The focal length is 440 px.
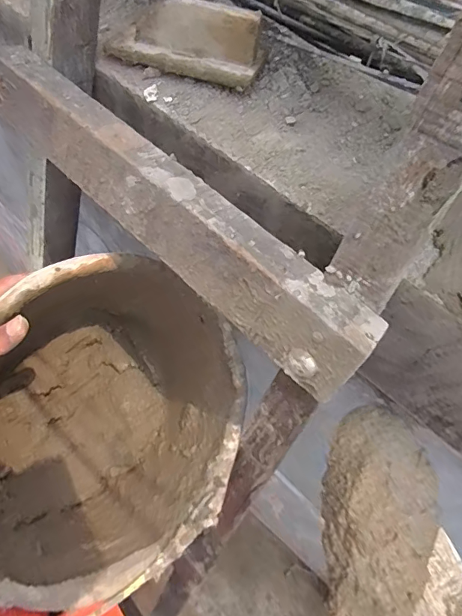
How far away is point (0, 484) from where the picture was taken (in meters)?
0.440

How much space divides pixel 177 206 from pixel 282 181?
0.369 ft

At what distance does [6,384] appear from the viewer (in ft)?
1.655

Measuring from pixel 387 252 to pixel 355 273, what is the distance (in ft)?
0.086

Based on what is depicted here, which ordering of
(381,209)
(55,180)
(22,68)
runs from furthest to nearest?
(55,180) > (22,68) > (381,209)

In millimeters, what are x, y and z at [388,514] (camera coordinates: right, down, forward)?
(81, 104, 272)

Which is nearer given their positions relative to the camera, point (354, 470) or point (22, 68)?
point (354, 470)

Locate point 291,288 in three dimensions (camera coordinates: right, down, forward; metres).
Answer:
(0.036, -0.015, 0.282)

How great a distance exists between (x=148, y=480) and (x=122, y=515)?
0.042 meters

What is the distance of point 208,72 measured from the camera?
37.8cm

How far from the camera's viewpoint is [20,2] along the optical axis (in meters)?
0.425

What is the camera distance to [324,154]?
0.391 meters

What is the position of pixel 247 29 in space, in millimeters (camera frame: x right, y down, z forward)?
(16, -252, 364)

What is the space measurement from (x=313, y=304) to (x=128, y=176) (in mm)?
160

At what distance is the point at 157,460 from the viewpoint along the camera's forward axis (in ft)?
1.693

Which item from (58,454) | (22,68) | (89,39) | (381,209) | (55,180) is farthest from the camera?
(58,454)

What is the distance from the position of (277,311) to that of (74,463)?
34.4 cm

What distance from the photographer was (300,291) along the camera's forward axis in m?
0.283

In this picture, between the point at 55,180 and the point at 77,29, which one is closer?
the point at 77,29

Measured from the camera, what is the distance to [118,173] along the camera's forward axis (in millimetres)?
319

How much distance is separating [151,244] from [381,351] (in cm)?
23.9

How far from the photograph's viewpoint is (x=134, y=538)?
1.455ft

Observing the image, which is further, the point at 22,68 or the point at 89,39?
the point at 89,39
